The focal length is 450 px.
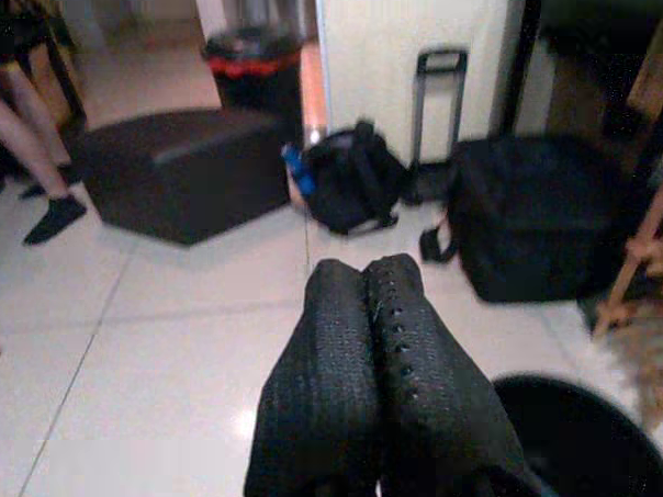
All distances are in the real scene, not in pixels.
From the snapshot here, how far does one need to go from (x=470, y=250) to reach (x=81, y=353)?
93.1 centimetres

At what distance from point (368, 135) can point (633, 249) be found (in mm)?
638

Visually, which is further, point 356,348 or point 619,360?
point 619,360

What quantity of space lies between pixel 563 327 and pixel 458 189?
39.7cm

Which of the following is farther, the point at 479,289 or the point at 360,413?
the point at 479,289

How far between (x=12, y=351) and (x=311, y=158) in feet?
2.794

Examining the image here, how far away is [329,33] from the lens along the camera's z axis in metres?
1.188

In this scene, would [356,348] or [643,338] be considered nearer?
[356,348]

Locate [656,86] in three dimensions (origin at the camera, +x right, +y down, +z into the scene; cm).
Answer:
(59.9, -29.9, 81.8)

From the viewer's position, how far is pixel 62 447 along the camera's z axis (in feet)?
2.843

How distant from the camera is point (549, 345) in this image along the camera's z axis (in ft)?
3.084

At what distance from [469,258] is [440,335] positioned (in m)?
1.040

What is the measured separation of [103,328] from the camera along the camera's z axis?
3.519ft

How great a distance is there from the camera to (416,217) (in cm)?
129.8

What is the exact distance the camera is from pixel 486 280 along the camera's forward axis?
999mm

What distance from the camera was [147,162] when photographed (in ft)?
3.613

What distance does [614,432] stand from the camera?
60.4 centimetres

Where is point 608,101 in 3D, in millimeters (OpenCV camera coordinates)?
(594, -316, 950)

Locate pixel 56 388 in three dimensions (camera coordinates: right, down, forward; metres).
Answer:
(-0.590, 0.301, 0.959)

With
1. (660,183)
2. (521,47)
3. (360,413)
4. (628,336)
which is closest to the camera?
(360,413)

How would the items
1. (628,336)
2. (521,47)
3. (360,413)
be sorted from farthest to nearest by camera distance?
(521,47) → (628,336) → (360,413)

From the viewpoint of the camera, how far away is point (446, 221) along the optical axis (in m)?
1.255

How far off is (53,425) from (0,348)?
291 mm
